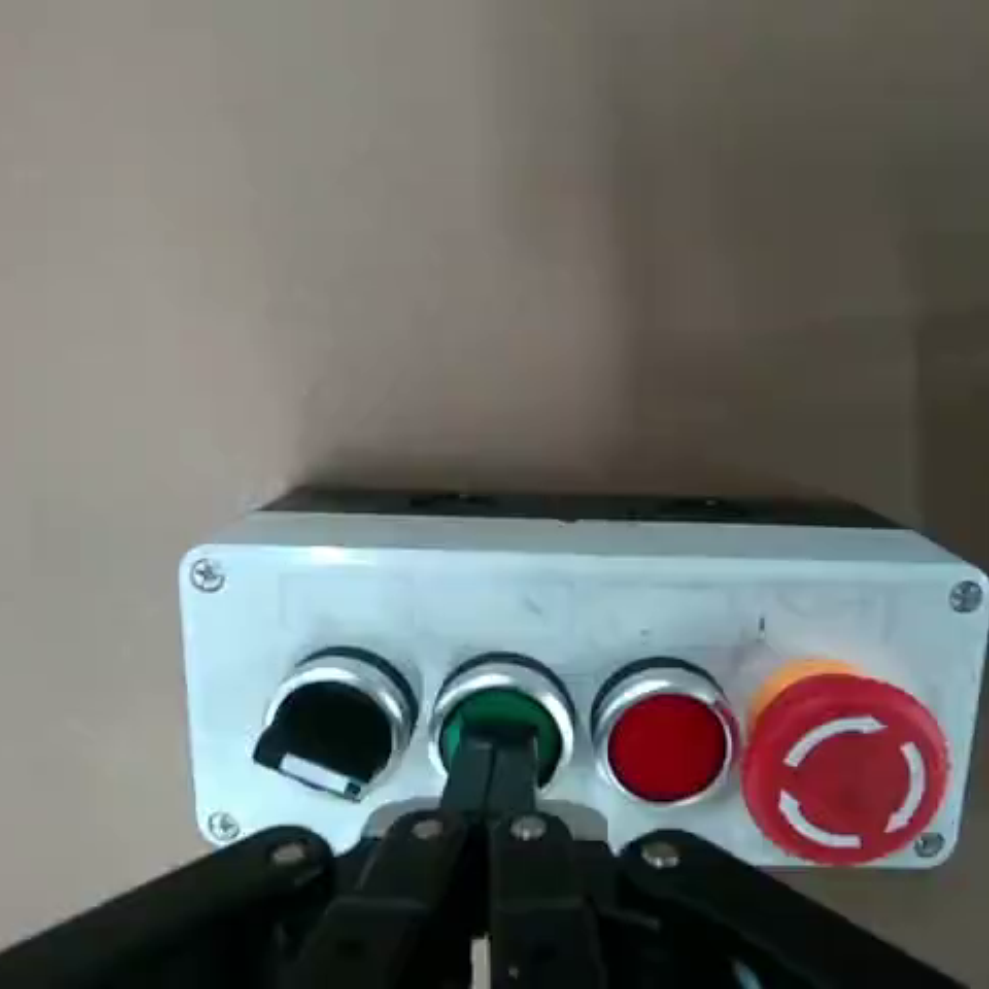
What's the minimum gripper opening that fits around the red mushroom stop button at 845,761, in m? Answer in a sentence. The red mushroom stop button at 845,761 has a width of 0.038 meters.
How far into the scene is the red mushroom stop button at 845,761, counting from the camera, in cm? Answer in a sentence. In camera coordinates, the red mushroom stop button at 845,761 has a depth of 14.9 centimeters.
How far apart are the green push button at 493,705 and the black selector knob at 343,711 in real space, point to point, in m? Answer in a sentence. The green push button at 493,705 and the black selector knob at 343,711 are 0.029 meters apart.
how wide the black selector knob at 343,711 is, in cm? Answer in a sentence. Side to side, the width of the black selector knob at 343,711 is about 2.7 centimeters.
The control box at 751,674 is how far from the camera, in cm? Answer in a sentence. The range from the camera to the control box at 751,674 is 16.6 centimeters.
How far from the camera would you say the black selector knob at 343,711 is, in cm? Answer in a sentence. The camera sees the black selector knob at 343,711 at a depth of 15.7 centimeters.
